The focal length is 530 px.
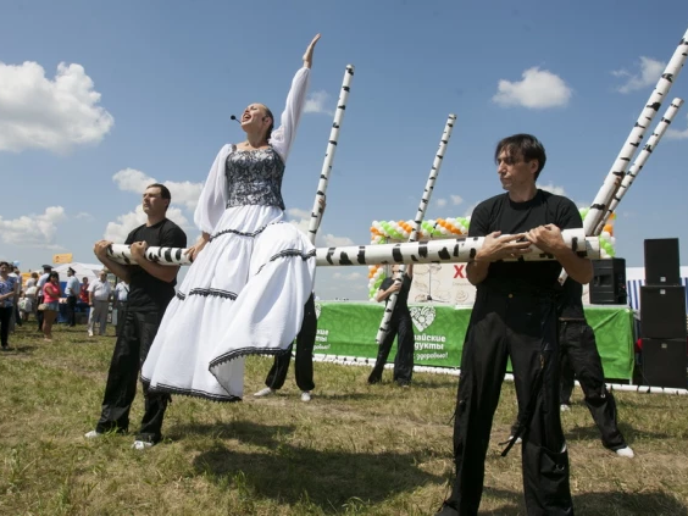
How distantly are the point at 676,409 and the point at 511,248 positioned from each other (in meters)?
5.90

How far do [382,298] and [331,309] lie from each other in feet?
14.9

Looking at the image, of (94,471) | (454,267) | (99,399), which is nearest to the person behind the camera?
(94,471)

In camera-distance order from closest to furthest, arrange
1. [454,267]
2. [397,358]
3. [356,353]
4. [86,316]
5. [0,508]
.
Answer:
[0,508]
[397,358]
[356,353]
[454,267]
[86,316]

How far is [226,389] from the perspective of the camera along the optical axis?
3180 mm

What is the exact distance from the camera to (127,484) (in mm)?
3532

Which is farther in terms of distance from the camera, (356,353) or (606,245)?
(606,245)

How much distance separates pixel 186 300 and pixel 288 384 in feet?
16.9

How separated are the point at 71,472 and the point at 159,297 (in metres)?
1.60

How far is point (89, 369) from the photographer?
9.52 m

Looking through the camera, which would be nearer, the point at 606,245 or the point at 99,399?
the point at 99,399

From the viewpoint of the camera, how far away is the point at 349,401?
710 cm

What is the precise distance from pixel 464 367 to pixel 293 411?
3.48m

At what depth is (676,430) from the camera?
18.6 ft

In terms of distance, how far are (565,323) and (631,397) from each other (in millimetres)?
4051

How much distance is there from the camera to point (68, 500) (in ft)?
10.4

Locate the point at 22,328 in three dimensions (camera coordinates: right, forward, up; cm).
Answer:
(-1148, 1869, -252)

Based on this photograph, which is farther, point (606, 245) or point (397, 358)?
point (606, 245)

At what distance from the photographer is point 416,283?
19.0 meters

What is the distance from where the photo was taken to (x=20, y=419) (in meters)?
5.35

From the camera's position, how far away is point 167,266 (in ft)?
15.0

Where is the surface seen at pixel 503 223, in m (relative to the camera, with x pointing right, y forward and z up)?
(0.92, 3.11, 0.20)

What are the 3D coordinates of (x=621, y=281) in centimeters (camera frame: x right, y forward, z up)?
(577, 1118, -48)
